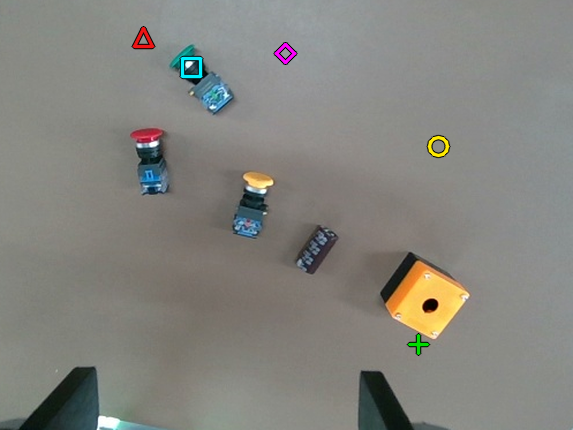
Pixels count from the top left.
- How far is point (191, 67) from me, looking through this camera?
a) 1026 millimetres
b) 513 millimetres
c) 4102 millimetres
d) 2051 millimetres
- b)
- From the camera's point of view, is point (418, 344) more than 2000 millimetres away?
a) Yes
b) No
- b)
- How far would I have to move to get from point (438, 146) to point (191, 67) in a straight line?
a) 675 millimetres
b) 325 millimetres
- b)
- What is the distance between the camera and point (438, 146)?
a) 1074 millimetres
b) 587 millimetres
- b)
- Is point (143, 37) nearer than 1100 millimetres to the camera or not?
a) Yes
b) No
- a)
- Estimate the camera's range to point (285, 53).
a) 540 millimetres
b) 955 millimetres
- a)
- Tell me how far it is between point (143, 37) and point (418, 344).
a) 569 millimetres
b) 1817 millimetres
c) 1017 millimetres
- a)
